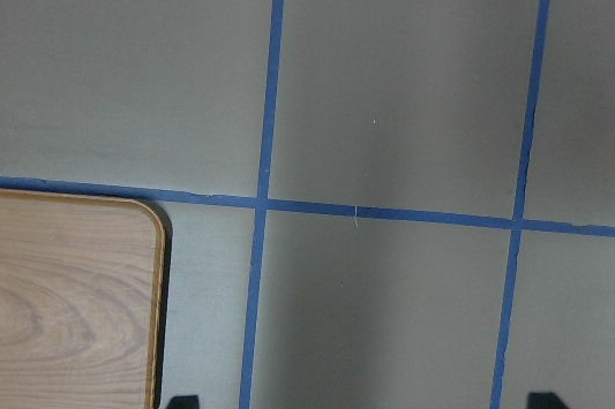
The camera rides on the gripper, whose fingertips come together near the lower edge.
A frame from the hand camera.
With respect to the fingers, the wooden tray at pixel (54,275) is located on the left.
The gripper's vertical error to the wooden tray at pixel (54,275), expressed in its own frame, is 1.2 inches down.
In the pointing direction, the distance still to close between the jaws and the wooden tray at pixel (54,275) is 12.4 inches.
